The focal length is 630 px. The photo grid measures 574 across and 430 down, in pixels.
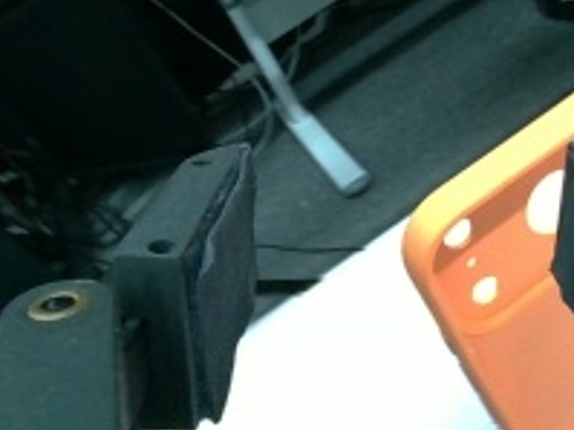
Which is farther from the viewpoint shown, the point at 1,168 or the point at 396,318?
the point at 1,168

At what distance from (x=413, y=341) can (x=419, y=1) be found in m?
1.778

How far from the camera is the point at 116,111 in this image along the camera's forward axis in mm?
1623

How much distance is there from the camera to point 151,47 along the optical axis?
1.473 m

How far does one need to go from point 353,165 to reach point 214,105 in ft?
2.276

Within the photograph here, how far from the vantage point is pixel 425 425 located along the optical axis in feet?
0.864

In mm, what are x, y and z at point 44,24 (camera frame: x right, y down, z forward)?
(-544, -435, 1477)

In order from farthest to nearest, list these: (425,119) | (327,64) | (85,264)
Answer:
(327,64), (85,264), (425,119)

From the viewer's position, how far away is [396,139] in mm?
1466

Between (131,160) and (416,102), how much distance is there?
2.538 ft

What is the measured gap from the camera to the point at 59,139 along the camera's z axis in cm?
170.5

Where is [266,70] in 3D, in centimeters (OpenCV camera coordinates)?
(-4.6, -36.1, 156.6)

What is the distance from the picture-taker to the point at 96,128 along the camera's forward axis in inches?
65.63

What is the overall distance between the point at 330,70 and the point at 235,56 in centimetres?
28.0

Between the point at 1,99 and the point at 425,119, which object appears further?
the point at 1,99

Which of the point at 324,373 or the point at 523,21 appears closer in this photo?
the point at 324,373

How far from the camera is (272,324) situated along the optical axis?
353mm

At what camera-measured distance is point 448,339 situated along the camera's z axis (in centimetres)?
14.4

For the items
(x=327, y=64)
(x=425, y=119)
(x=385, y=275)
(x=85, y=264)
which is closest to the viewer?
(x=385, y=275)

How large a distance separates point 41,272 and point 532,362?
1.382m

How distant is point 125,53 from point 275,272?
630mm

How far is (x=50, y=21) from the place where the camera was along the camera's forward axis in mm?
1471

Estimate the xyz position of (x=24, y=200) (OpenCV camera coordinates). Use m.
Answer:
(-0.670, -0.040, 1.708)
